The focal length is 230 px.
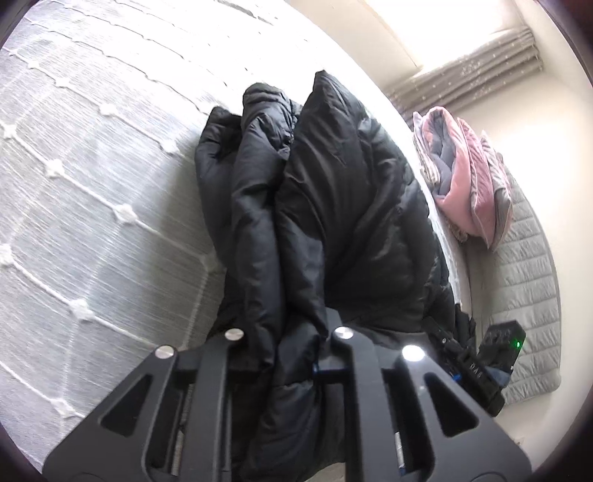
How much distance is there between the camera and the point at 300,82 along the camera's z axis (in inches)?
14.66

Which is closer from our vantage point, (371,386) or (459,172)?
(371,386)

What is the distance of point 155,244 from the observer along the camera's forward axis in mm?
137

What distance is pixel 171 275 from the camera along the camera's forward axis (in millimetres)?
139

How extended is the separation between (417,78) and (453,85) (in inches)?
16.34

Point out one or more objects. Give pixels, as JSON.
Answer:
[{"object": "bed", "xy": [92, 185]}]

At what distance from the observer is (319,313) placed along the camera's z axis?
9.2 centimetres

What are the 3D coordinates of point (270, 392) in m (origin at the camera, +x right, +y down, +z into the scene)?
(-0.007, 0.063, 0.075)

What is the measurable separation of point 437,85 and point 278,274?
254.9cm

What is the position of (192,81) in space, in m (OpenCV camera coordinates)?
(-0.106, -0.171, 0.196)

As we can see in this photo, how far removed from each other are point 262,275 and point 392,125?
1051mm

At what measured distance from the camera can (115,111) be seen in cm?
13.0

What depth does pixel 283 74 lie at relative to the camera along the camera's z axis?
0.34 m

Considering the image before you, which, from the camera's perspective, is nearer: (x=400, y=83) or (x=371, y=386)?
(x=371, y=386)

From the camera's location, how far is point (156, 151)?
0.15m

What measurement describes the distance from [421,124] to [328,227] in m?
1.48

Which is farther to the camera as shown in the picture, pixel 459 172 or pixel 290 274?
pixel 459 172

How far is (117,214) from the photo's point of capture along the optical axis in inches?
4.81
